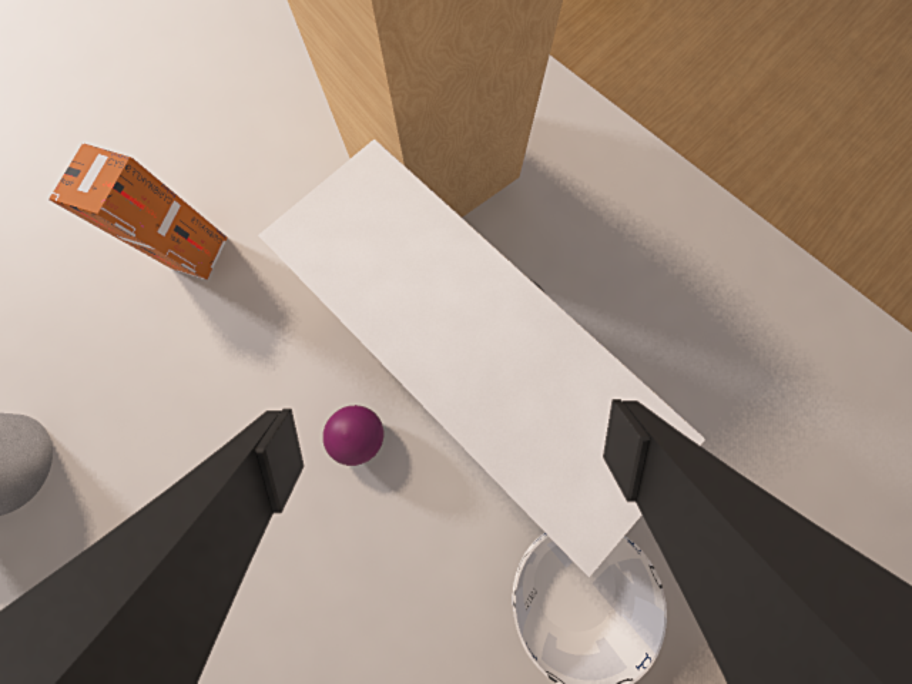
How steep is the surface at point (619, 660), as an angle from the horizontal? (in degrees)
64°.
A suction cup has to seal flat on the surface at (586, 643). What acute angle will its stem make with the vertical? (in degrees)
44°.
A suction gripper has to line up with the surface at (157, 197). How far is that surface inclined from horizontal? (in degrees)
90°.
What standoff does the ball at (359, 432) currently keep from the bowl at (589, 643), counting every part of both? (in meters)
0.111 metres.
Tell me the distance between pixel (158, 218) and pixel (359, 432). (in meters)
0.188 metres.
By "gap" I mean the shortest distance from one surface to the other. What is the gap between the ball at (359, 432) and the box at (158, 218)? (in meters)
0.153 metres.
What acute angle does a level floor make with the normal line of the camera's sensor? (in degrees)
77°.
